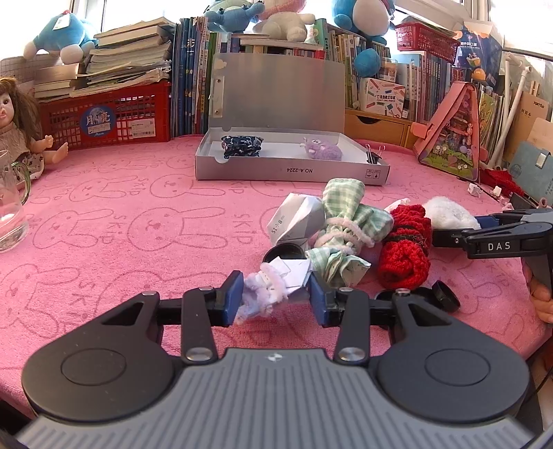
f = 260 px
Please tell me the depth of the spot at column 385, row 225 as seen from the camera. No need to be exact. 8 inches
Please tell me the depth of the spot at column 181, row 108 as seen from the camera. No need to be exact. 21 inches
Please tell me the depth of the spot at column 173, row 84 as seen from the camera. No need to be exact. 19 inches
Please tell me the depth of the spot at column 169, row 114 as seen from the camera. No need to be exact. 20 inches
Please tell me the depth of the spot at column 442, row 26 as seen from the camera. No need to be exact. 24 inches
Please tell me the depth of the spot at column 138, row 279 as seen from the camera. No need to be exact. 7 inches
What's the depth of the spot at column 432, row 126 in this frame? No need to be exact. 22 inches
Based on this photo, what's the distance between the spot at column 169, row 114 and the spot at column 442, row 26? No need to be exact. 39 inches
